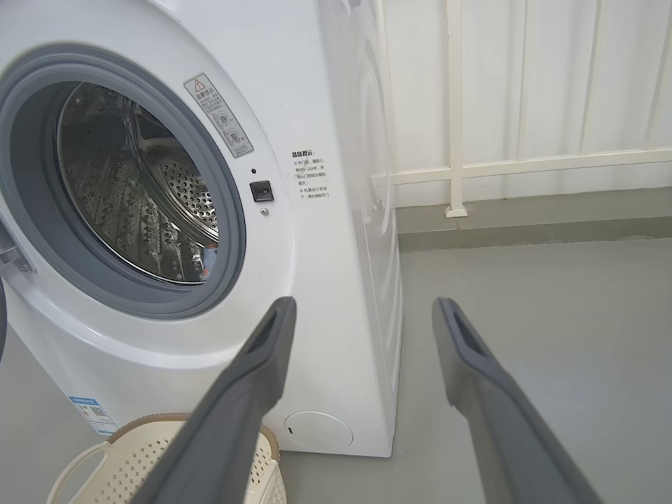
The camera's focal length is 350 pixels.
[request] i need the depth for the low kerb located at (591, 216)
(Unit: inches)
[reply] 40.1
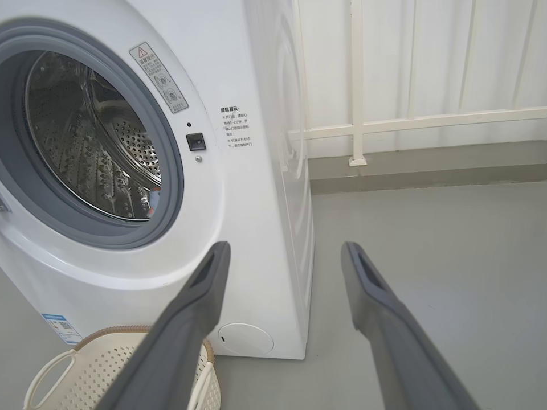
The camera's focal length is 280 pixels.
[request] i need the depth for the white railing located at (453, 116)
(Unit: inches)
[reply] 41.4
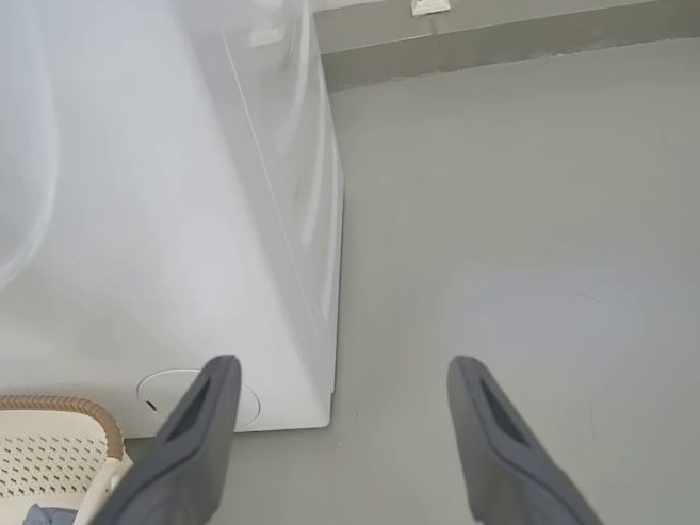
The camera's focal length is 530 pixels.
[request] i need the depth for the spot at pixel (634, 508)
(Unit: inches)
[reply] 16.2
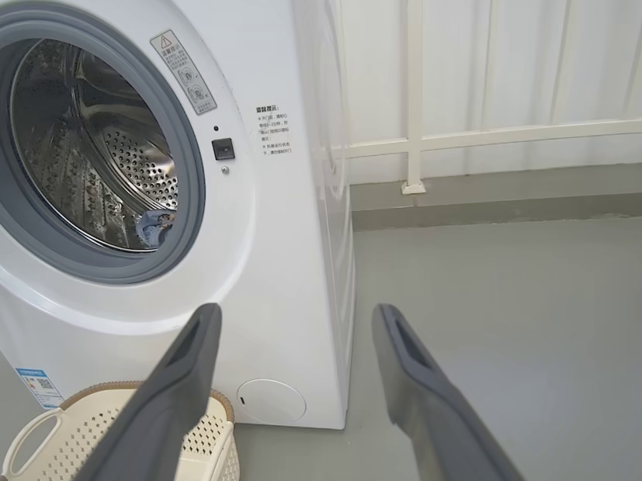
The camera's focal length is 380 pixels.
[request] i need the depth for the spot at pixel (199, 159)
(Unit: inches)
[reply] 16.7
